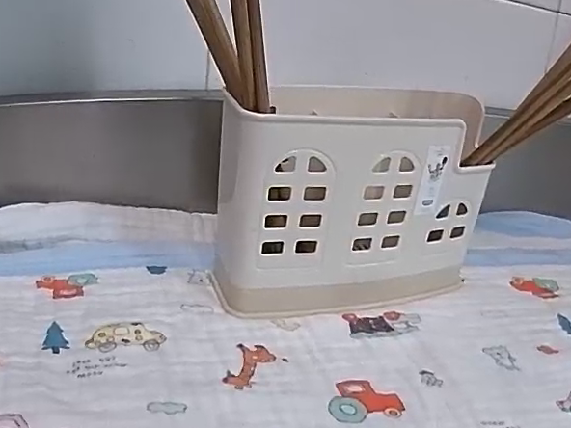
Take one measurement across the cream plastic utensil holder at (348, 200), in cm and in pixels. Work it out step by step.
Physical span ≈ 15.6 cm
Opposite edges: (350, 309), (355, 88)
Apparent span = √((355 − 350)² + (309 − 88)²) = 221 px
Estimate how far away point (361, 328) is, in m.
0.402
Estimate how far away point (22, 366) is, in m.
0.337
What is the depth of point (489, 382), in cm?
36.0
